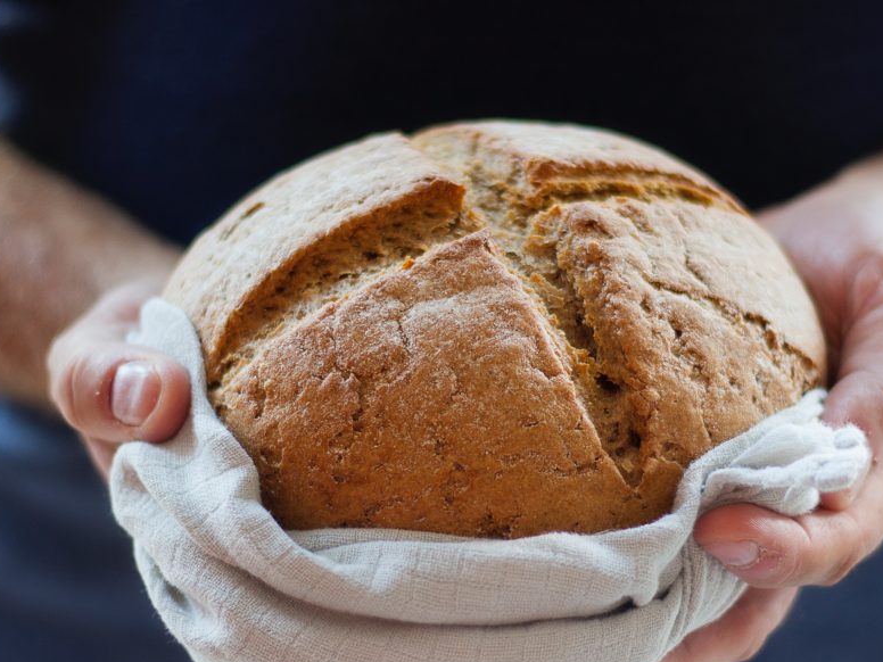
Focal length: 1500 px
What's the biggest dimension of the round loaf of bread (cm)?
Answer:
19.8
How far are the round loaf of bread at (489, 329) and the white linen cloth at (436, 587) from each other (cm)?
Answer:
8.1
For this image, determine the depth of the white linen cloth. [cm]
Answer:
44.6
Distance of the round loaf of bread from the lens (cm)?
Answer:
46.6
